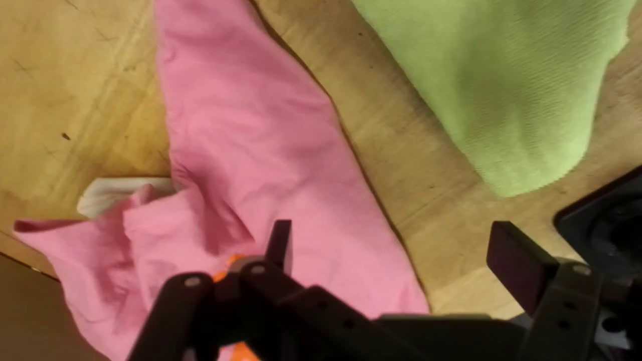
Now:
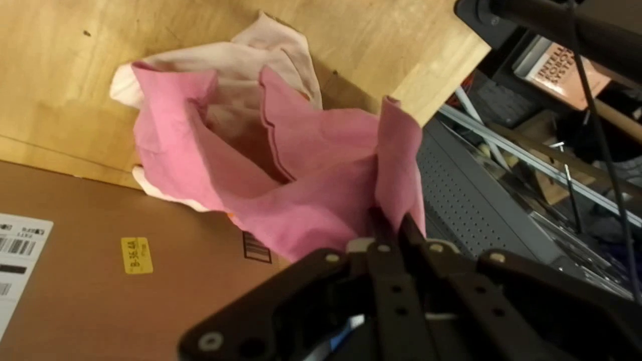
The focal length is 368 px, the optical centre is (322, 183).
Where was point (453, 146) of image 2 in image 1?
hidden
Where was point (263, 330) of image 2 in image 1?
on the gripper
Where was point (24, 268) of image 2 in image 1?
out of view
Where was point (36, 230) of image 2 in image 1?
out of view
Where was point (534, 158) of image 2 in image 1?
hidden
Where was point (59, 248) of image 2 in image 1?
out of view
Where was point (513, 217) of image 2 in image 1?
out of view
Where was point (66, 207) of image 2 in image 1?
out of view
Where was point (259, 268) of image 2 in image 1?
out of view
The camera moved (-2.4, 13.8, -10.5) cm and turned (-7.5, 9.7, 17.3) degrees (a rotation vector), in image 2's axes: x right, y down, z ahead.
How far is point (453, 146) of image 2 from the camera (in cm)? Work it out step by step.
Same point in image 1: hidden, so can't triangulate
Estimated depth ~ 131.8 cm
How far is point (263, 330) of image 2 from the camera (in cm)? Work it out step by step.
Same point in image 1: it moves with the camera, so can't triangulate
Estimated depth ~ 8.9 cm
